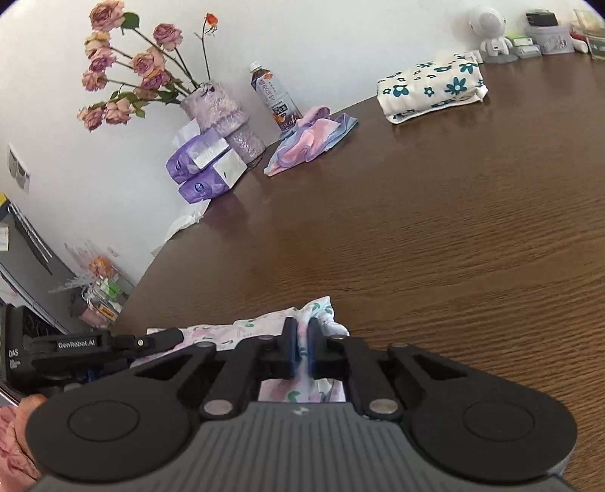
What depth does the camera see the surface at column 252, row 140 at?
671 mm or so.
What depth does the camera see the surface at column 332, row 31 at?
484 mm or so.
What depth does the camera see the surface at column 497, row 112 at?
254 mm or so.
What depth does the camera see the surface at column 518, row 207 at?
157 mm or so.
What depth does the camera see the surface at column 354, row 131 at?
444 mm or so.
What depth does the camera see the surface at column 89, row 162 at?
966 mm or so.
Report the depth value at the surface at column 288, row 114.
Close to 606 mm.
